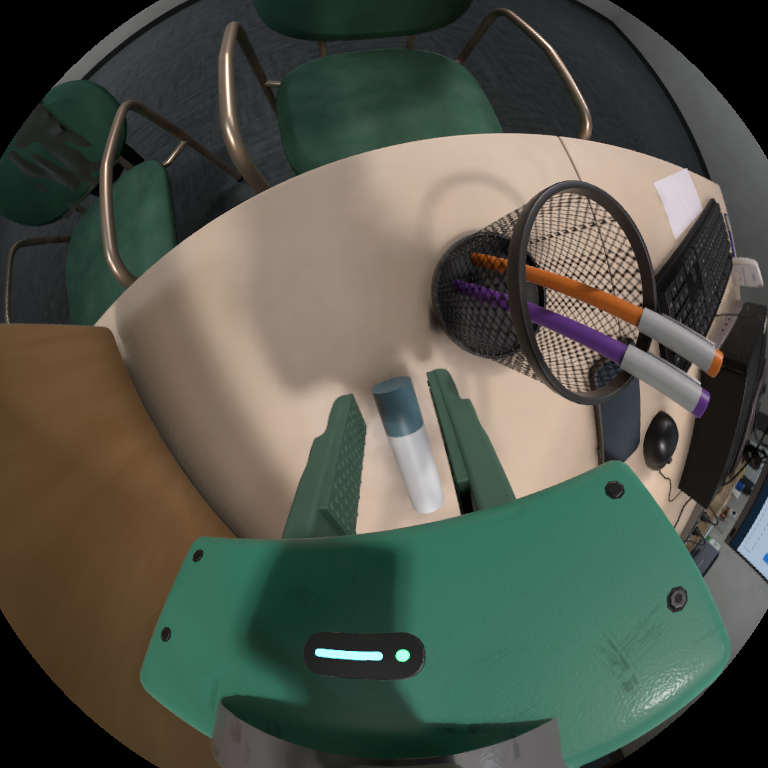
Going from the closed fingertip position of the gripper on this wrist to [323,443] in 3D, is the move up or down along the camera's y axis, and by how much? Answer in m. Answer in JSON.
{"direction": "down", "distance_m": 0.020}

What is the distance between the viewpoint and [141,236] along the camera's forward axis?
0.327 meters

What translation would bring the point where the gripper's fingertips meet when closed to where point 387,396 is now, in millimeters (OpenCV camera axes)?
(-4, 4, 2)

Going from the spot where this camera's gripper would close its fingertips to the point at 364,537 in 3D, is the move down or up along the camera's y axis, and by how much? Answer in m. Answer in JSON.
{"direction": "down", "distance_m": 0.027}

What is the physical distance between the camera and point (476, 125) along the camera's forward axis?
32.9cm

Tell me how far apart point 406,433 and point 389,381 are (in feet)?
0.111

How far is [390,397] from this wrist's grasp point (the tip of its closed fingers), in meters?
0.005

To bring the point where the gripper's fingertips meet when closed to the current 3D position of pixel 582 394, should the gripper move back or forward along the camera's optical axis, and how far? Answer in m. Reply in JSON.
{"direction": "back", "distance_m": 0.066}

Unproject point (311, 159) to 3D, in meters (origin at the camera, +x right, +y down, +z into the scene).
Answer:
(-0.126, -0.389, 0.338)

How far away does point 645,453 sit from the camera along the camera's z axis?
0.220 meters

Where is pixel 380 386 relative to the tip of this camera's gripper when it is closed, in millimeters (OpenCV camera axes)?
(-8, -2, 15)

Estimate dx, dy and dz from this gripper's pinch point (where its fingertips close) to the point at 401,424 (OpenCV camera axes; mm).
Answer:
(4, 20, 6)

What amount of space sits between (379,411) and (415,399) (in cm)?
2.2

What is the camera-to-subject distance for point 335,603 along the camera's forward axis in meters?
0.034

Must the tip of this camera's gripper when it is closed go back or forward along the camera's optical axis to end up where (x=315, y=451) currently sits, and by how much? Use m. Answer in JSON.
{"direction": "back", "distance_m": 0.049}

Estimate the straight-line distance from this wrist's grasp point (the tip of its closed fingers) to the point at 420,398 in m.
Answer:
0.035

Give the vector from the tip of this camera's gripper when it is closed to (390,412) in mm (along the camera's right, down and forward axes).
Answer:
(-2, 13, 5)

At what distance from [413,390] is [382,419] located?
0.025 meters

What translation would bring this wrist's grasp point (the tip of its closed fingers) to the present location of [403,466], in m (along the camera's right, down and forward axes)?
(0.007, 0.049, 0.018)

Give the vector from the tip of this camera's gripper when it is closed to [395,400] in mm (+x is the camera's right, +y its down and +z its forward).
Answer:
(1, 6, 2)
